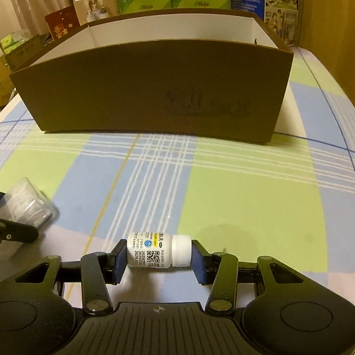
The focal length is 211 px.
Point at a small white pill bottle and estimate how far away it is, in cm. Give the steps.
Location: (158, 251)
Endpoints: (158, 268), (159, 232)
Apparent size = √((159 − 158)² + (268 − 232)²) = 36 px
Real size ≈ 2.4 cm
Depth = focal length × real size / apparent size = 211 × 2.4 / 36 = 14.1 cm
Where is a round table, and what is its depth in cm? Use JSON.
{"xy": [243, 197], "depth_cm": 19.9}
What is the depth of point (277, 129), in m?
0.239
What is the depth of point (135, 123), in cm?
25.4
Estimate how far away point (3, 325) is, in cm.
3.8
